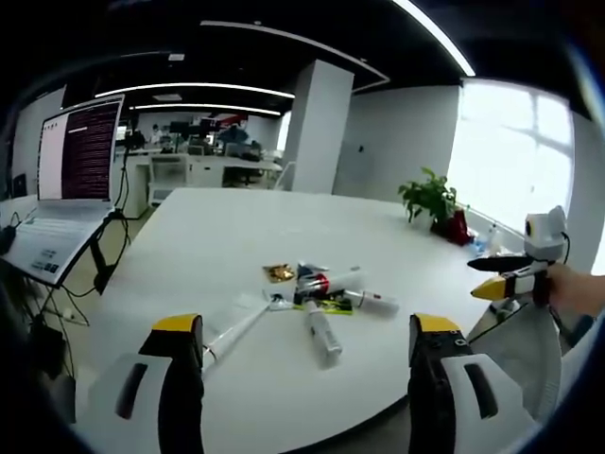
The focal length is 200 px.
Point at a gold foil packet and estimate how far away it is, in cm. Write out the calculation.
Pixel: (278, 273)
Edges: (266, 275), (294, 271)
Size in pixels = sqrt((294 - 266)**2 + (275 - 271)**2) = 28 px
Actual size ~ 6.5 cm
Depth = focal length * actual size / size in pixels = 200 * 6.5 / 28 = 46.4 cm
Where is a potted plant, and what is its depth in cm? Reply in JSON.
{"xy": [429, 199], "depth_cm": 92.4}
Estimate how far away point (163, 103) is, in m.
3.668
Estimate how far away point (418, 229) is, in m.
1.025
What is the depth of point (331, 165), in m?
3.128
